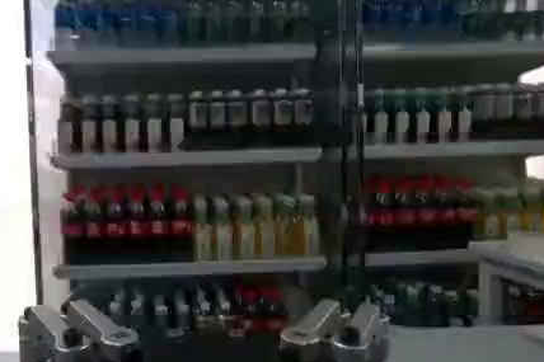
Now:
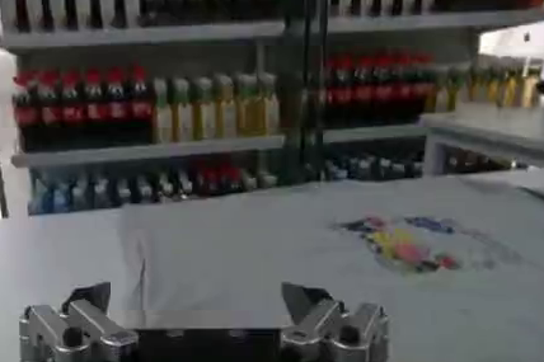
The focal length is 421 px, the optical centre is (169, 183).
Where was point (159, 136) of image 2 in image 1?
[198, 254]
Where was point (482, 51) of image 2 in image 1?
[529, 176]
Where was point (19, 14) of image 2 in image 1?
[75, 137]
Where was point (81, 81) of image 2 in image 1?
[126, 198]
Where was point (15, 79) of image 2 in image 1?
[65, 195]
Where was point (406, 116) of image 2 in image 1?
[453, 240]
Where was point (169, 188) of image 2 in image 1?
[207, 307]
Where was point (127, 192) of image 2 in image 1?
[164, 309]
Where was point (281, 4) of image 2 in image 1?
[317, 132]
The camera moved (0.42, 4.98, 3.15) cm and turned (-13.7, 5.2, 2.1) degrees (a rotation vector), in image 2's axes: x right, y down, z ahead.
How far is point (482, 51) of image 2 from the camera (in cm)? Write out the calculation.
Match in image 1: (529, 176)
Lens distortion: small
Without the rotation = (529, 176) rotated by (13.7, -5.2, -2.1) degrees = (476, 65)
Disparity in y = 65 - 51 = 14 px
Pixels from centre = 65 - 183 = -118 px
Depth = (focal length * move down - pixels from centre * move ahead) / disparity = (421 * 4.98 - (-118) * 3.15) / 14 = (2096.58 - (-371.7)) / 14 = 2468.28 / 14 = 176.3 cm
